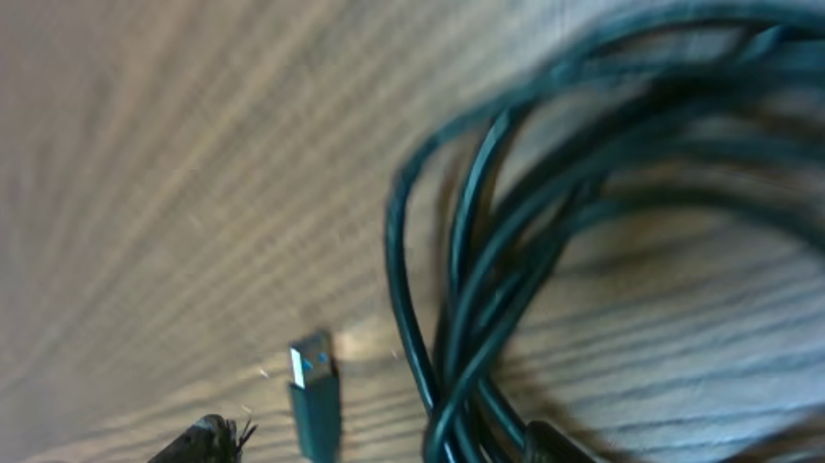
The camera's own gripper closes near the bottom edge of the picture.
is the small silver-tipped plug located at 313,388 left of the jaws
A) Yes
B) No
A

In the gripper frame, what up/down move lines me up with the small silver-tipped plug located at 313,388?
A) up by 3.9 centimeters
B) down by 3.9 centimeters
B

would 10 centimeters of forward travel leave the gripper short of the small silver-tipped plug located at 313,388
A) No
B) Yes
A

